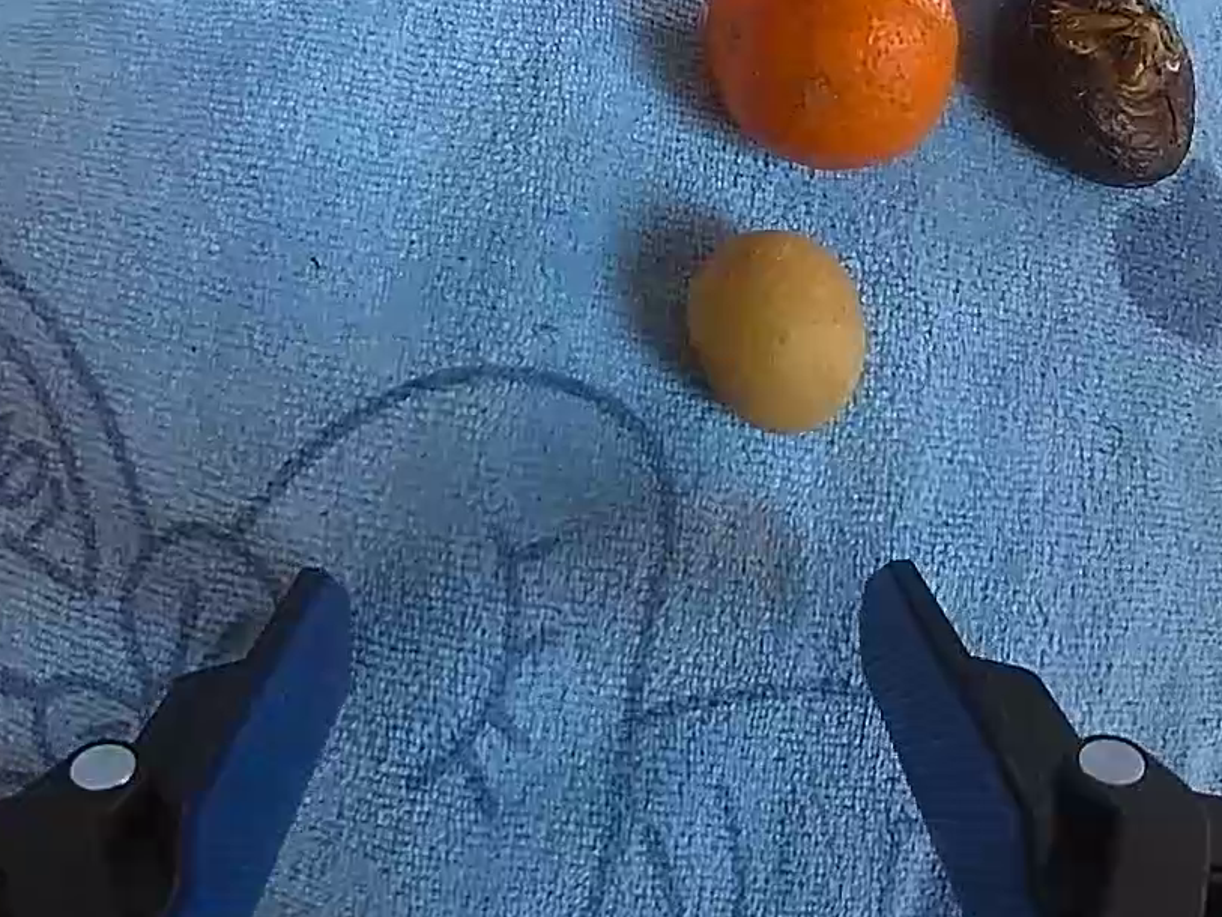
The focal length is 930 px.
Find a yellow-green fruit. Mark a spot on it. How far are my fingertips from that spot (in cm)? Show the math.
Where the fingertips would meet: pixel (604, 581), depth: about 13.1 cm
Yellow-green fruit: pixel (777, 334), depth: about 11.9 cm
Ahead = object depth - fingertip depth = 11.9 - 13.1 = -1.2 cm
Right of the fingertips: about 2.2 cm
Down from the fingertips: about -3.5 cm
Distance = sqrt(ahead^2 + right^2 + down^2) = sqrt((-1.2)^2 + 2.2^2 + (-3.5)^2) = 4.3 cm
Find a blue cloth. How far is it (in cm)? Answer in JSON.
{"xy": [75, 118], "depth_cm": 13.3}
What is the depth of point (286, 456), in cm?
12.7
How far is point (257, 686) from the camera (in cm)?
8.8
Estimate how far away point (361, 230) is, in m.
0.135
